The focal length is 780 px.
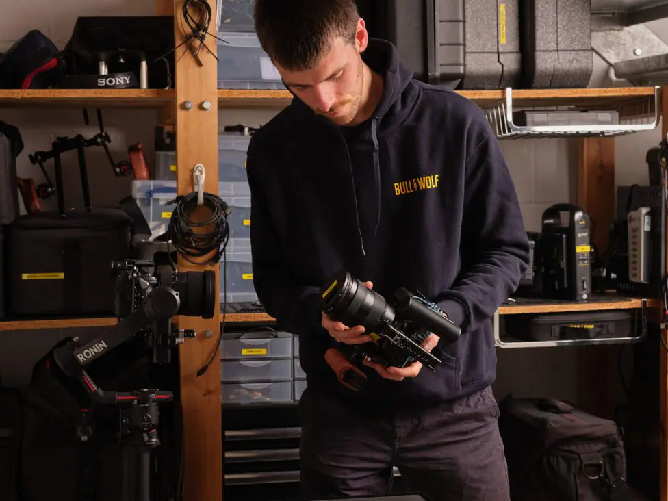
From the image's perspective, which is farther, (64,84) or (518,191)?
(518,191)

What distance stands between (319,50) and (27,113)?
187 centimetres

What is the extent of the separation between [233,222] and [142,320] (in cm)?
88

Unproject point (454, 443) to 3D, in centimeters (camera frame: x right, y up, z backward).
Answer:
(24, -39, -156)

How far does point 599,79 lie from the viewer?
313 cm

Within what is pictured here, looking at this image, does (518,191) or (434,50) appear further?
(518,191)

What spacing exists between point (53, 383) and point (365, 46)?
1.41 meters

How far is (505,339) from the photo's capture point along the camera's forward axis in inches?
105

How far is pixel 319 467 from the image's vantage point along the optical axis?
1576 mm

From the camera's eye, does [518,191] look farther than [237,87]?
Yes

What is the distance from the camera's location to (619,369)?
3.16 m

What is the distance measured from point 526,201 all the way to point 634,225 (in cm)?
54

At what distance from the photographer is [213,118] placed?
90.0 inches

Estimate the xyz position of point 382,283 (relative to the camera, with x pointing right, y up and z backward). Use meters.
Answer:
(0.10, -0.07, -1.58)

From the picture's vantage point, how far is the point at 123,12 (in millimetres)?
2896

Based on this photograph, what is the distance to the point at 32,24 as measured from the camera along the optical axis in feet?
9.30

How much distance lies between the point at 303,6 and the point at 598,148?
2087mm

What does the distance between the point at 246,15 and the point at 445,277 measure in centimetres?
131

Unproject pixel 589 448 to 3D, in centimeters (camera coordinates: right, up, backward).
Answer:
(84, -65, -257)

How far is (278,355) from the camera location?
256 cm

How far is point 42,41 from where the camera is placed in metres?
2.54
